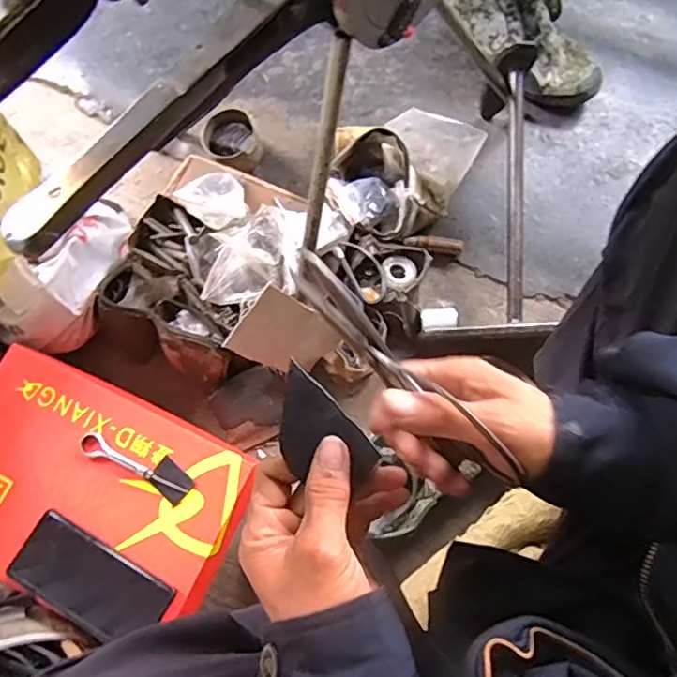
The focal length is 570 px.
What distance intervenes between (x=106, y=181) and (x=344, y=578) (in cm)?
27.8

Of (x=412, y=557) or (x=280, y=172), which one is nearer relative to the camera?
(x=412, y=557)

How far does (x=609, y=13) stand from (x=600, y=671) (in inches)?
37.93

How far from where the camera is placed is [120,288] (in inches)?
27.80

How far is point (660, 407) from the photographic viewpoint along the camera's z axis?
30.1 cm

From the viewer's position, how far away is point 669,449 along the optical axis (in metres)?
0.287

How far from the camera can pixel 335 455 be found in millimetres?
323

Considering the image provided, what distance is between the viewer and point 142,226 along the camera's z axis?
0.705 meters

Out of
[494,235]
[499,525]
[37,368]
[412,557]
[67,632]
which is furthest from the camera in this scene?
[494,235]

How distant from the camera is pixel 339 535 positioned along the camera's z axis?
297mm

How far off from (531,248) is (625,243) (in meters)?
0.415

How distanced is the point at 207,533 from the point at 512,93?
65.8 cm

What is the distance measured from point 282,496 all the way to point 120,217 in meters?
0.545

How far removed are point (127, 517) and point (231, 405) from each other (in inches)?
7.30

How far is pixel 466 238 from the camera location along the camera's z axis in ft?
2.729

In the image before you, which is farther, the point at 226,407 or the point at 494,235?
the point at 494,235

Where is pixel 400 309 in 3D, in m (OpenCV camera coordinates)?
(0.079, -0.036, 0.718)

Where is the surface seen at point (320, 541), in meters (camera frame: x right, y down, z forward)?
(-0.009, 0.103, 0.290)

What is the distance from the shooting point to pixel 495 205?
83.7cm

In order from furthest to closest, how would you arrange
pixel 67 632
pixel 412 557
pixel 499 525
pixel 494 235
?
1. pixel 494 235
2. pixel 412 557
3. pixel 67 632
4. pixel 499 525

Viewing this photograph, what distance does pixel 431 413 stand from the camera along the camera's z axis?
0.306 metres

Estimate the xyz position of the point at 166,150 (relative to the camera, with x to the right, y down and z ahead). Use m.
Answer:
(-0.252, -0.275, 0.834)

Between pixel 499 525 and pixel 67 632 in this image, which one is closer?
pixel 499 525
